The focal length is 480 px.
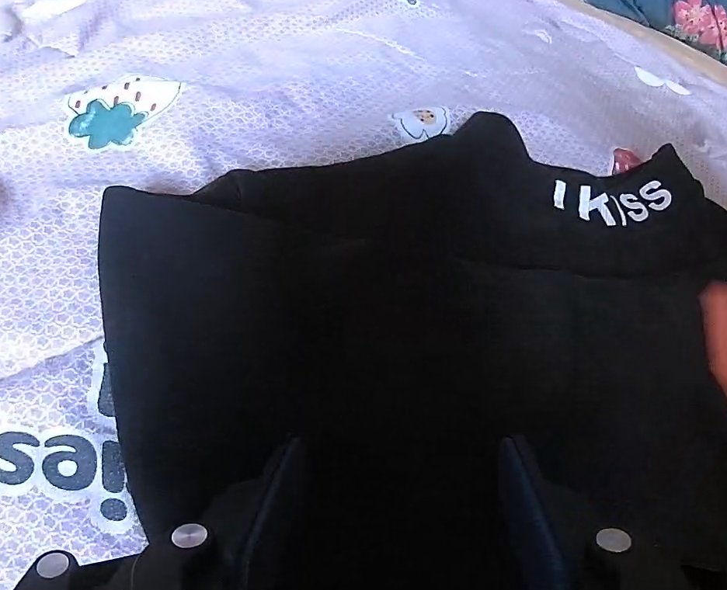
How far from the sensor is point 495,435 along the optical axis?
0.397ft

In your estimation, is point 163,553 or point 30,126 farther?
point 30,126

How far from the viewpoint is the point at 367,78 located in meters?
0.261

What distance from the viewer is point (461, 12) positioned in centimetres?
38.4

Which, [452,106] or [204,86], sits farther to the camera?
[452,106]

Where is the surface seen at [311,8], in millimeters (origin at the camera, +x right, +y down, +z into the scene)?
(-42, -217, 315)

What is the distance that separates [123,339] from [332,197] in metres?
0.090

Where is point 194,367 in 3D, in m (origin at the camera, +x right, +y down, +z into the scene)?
(-0.044, 0.018, 0.119)

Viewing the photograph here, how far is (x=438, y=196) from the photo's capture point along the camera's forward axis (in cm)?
18.6

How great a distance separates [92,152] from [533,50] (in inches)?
13.85

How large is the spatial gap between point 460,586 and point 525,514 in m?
0.026

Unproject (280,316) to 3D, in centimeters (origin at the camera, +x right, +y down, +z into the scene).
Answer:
(-2.3, 0.6, 13.2)

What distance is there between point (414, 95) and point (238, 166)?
123mm

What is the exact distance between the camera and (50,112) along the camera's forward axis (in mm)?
189

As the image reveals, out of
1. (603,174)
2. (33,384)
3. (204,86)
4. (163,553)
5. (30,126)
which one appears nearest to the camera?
(163,553)

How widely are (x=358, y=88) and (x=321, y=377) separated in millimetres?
187

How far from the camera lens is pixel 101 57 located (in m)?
0.235

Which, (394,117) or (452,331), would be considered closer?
(452,331)

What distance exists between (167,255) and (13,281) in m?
0.064

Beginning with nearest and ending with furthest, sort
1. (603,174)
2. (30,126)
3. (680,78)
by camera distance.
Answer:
(30,126) < (603,174) < (680,78)

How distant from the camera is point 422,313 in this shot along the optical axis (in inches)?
5.58

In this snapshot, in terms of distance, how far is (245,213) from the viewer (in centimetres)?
15.0

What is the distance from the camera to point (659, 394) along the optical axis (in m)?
0.140
